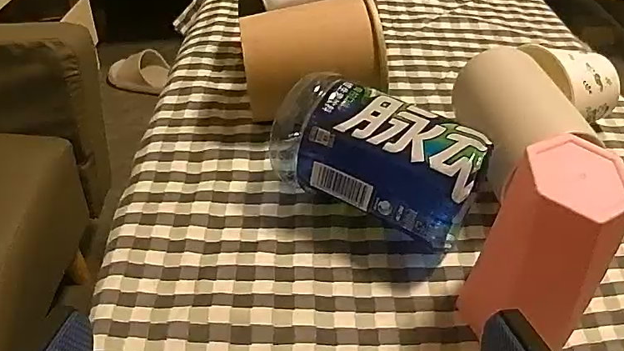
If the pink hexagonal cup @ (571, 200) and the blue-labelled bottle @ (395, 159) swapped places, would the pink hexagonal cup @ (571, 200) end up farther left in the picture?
Yes
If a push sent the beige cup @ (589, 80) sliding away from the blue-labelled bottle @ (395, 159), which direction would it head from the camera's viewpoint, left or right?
Right
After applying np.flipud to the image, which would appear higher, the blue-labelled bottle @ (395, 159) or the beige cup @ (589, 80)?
The blue-labelled bottle
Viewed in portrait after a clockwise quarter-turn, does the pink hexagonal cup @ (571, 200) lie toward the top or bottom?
Bottom
